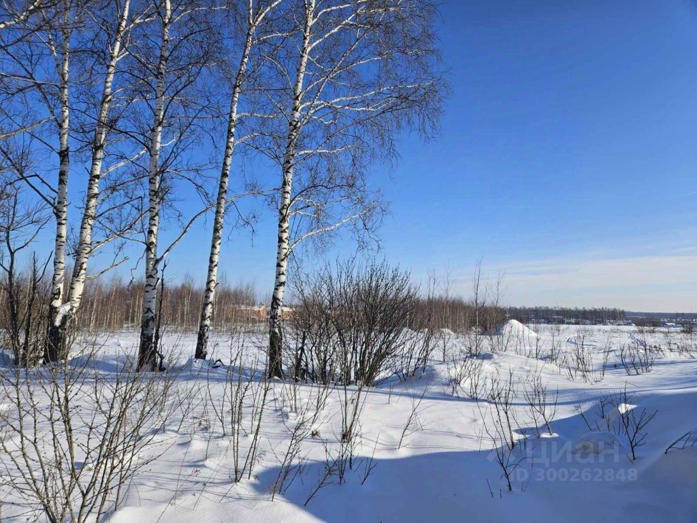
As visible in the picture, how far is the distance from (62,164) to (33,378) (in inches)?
157

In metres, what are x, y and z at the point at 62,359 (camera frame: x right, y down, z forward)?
(-1.87, 0.64, 2.57)

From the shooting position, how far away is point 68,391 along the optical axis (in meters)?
2.09

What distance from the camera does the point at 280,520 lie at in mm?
2490

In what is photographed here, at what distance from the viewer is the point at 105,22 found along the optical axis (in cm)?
673

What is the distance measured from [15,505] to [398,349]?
16.7ft

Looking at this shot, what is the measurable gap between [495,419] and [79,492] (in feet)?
13.2

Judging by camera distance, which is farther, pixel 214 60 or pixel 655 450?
pixel 214 60

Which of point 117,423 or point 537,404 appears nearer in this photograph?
point 117,423

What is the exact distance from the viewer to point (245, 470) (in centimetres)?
302

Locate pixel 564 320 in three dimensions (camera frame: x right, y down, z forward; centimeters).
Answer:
(3504, 955, 6347)

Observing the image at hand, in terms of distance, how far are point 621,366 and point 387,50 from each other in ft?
32.1

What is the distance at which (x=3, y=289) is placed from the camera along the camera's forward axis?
4965mm

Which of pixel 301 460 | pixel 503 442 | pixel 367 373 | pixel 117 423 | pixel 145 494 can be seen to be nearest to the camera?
pixel 117 423

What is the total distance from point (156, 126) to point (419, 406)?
6.27 meters

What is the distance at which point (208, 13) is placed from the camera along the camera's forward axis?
8.06 meters

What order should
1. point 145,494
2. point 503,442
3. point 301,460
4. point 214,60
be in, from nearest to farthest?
point 145,494 < point 301,460 < point 503,442 < point 214,60

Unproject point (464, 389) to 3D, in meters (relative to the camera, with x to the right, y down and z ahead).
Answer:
(1.79, 1.97, 6.03)

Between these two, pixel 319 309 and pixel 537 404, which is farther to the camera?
pixel 319 309

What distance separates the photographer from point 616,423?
3.90 metres

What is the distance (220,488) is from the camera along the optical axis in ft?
9.05

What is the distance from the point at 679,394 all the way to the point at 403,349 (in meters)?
3.60

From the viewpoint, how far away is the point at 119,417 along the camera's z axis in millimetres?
2123
